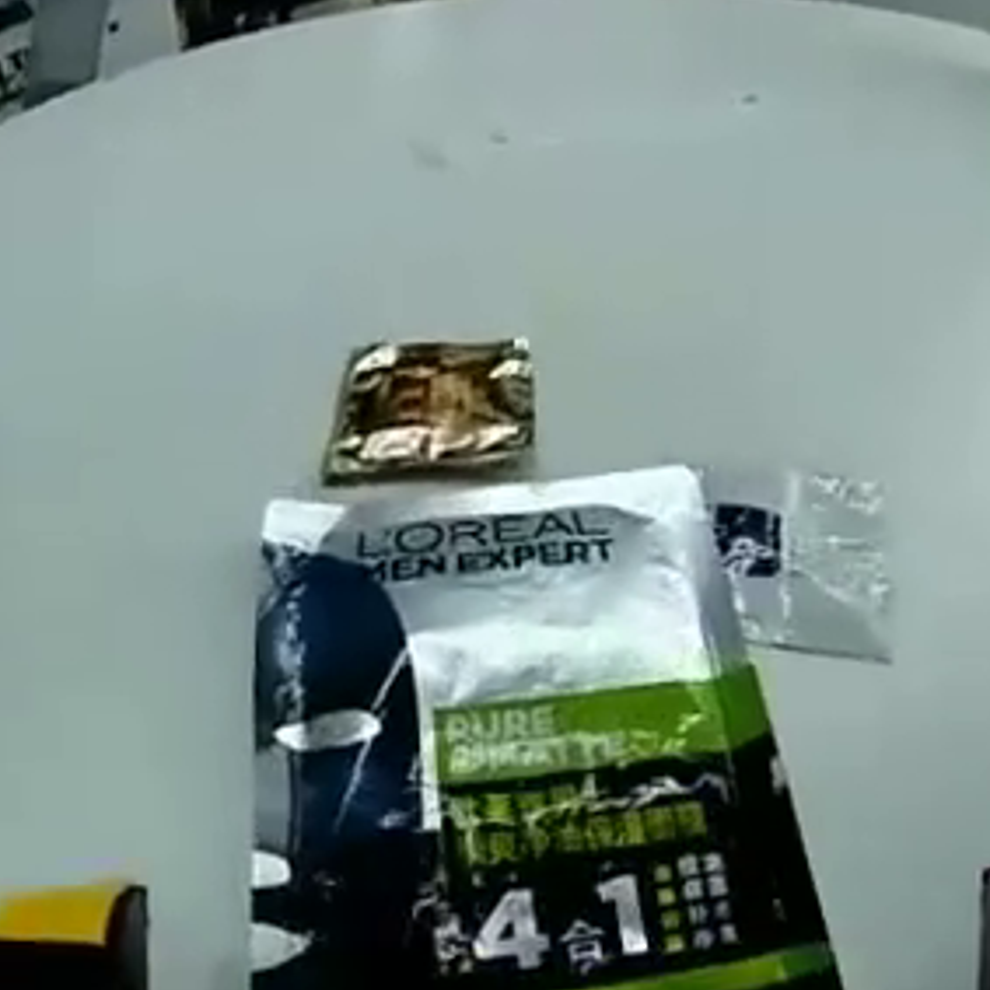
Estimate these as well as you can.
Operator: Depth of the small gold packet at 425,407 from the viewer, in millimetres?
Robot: 228 mm
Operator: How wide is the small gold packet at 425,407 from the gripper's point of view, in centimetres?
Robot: 6.2 cm
